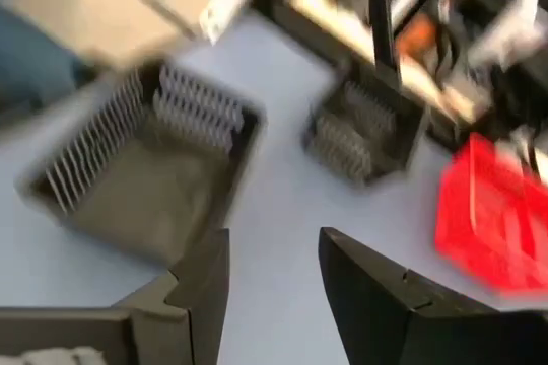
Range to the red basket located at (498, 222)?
39.3 cm from the camera.
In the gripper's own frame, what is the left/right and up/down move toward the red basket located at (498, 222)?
You'd move 30.0 cm right and 12.3 cm down.
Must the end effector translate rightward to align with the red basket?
Yes
